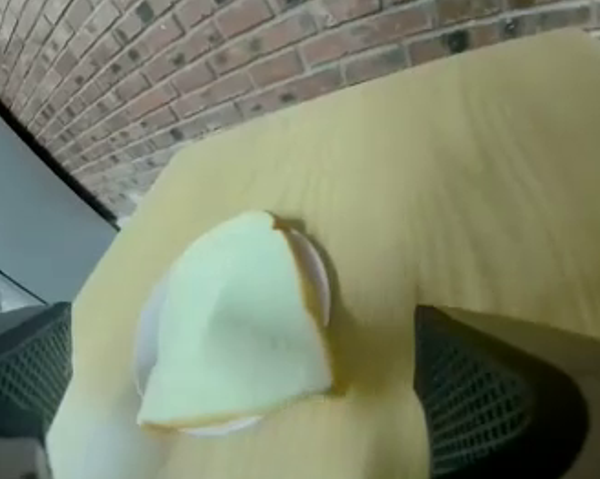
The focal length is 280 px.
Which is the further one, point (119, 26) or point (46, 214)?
point (46, 214)

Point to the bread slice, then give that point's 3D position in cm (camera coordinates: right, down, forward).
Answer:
(233, 322), at (-4.4, 5.8, 18.6)

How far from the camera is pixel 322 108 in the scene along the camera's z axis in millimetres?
328

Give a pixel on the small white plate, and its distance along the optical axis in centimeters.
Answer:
(321, 271), 17.9 centimeters

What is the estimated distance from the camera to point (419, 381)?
0.306 feet

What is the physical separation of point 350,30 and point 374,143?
0.324 metres

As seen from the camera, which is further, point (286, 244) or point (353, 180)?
point (353, 180)

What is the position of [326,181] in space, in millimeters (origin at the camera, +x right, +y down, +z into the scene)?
(24, -50, 244)

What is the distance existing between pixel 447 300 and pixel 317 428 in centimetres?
9.2

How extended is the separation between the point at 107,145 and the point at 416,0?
1019 mm

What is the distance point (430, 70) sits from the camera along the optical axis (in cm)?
28.1

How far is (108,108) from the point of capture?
649 mm

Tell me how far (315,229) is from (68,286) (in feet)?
4.503

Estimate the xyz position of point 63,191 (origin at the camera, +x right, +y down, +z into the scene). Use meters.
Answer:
(-1.119, -0.191, 0.997)

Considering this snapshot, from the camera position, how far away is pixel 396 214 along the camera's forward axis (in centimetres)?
19.5

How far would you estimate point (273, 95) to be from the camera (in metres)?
0.554

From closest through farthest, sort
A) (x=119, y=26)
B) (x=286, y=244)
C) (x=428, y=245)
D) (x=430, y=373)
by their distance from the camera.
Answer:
1. (x=430, y=373)
2. (x=428, y=245)
3. (x=286, y=244)
4. (x=119, y=26)

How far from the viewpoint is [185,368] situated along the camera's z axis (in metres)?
0.173

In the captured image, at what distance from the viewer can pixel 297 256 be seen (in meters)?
0.195
